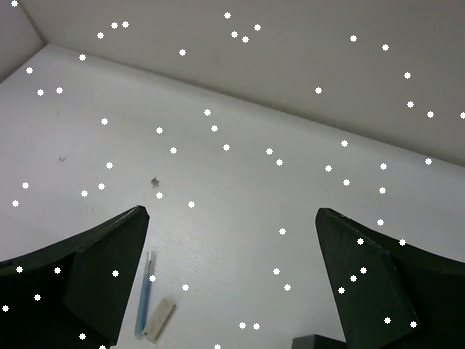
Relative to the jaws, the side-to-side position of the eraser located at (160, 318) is 9.8 centimeters left.
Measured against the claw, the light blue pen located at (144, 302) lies left.
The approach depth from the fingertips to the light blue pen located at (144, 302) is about 4.8 centimeters.
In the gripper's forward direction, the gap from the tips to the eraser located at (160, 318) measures 2.5 centimeters.
